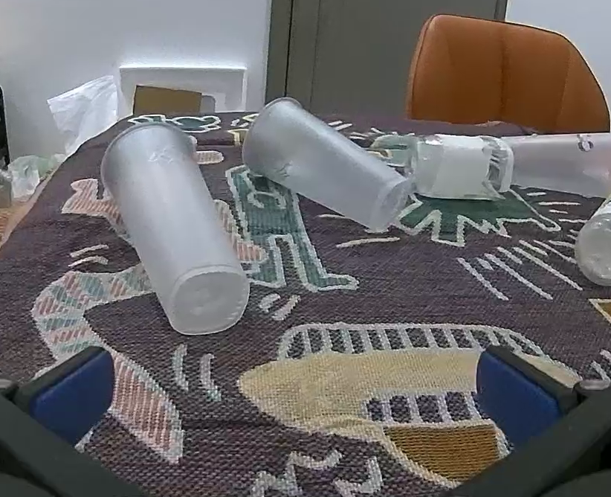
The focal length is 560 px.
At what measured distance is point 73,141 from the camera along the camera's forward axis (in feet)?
5.567

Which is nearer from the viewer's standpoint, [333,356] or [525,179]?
[333,356]

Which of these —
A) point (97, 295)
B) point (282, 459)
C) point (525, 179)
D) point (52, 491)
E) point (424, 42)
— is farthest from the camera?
point (424, 42)

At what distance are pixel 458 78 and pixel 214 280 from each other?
82.1 cm

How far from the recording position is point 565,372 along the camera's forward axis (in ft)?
1.104

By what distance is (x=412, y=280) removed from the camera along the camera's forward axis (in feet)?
1.396

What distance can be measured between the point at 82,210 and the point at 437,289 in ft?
1.026

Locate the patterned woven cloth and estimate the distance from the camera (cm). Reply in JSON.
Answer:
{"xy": [378, 392], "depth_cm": 31.6}

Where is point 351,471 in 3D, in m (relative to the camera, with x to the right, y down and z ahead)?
(0.024, 0.113, 0.265)

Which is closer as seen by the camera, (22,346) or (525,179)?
(22,346)

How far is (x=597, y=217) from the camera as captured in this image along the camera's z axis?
42.5 centimetres

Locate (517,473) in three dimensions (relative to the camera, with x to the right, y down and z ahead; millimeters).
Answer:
(29, 31, 68)

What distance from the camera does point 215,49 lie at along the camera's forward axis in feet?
5.950

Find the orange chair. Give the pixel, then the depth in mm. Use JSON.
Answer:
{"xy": [508, 72], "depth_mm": 1040}

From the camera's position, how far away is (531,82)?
1039mm

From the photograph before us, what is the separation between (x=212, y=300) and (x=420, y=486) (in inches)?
6.48

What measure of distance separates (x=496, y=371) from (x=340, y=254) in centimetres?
32.9

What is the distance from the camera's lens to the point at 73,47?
173.3 cm

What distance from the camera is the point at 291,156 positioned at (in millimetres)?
499
